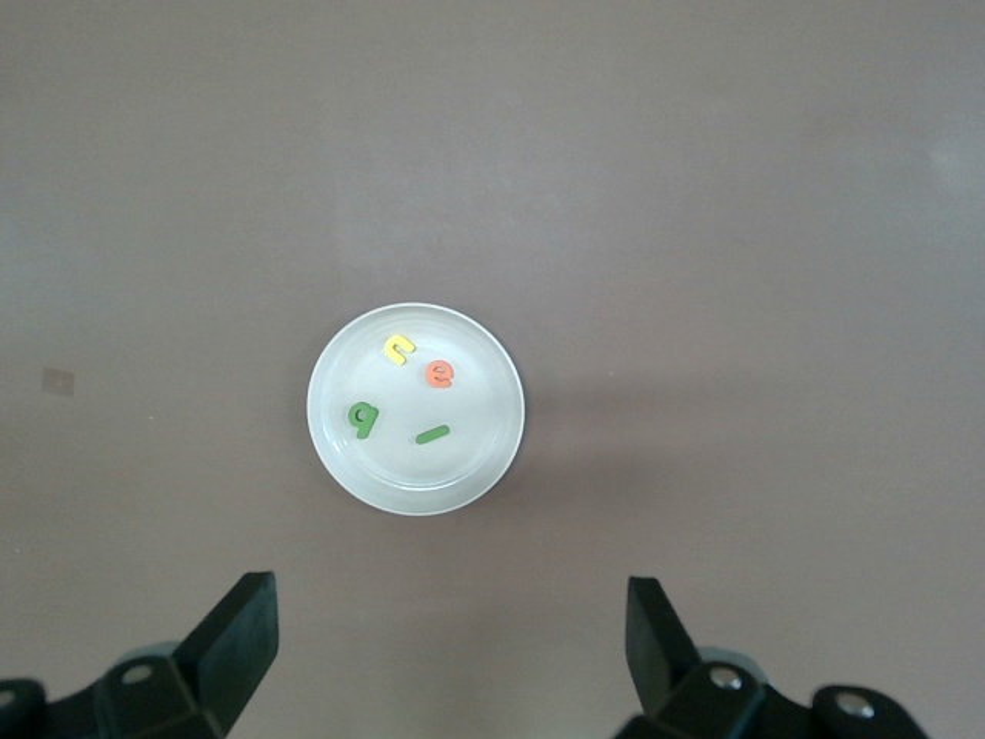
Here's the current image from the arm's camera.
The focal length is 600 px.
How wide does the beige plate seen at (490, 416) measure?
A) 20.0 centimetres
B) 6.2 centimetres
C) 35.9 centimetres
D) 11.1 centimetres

A

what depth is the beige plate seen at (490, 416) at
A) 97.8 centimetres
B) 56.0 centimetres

B

